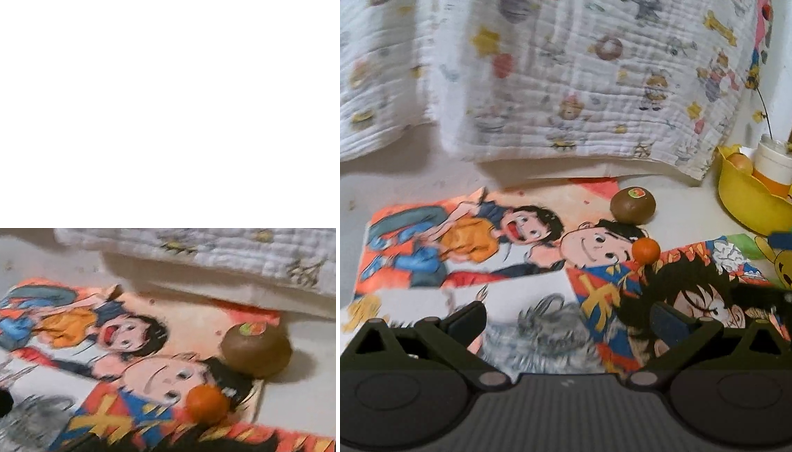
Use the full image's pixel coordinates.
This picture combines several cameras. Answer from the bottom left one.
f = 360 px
1. How wide must the gripper open to fit around the small orange fruit at 208,403?
a. 3.6 cm b. 6.1 cm c. 2.1 cm
a. 3.6 cm
2. Does the brown kiwi at 255,350 measure less than 9 cm from side to side?
a. No b. Yes
b. Yes
3. What's the length of the vector from the small orange fruit at 208,403 to the brown kiwi at 255,350?
a. 13.9 cm b. 3.4 cm c. 28.1 cm d. 6.8 cm
d. 6.8 cm
4. For this image, determine the depth of the brown kiwi at 255,350.
a. 8.7 cm b. 31.0 cm c. 20.3 cm d. 13.3 cm
b. 31.0 cm
